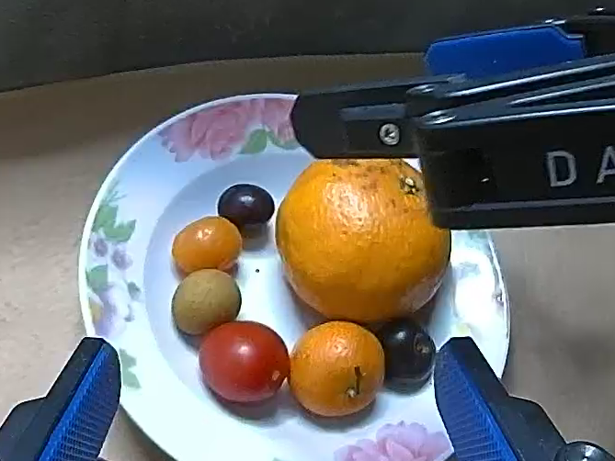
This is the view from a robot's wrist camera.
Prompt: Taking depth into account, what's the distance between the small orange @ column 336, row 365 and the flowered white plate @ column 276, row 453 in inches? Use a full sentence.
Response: The real-world distance between the small orange @ column 336, row 365 and the flowered white plate @ column 276, row 453 is approximately 1.5 inches.

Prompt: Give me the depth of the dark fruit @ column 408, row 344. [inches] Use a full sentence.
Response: Looking through the camera, the dark fruit @ column 408, row 344 is about 8.3 inches away.

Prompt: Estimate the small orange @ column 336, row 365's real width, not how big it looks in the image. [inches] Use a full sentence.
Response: The small orange @ column 336, row 365 has a width of 1.4 inches.

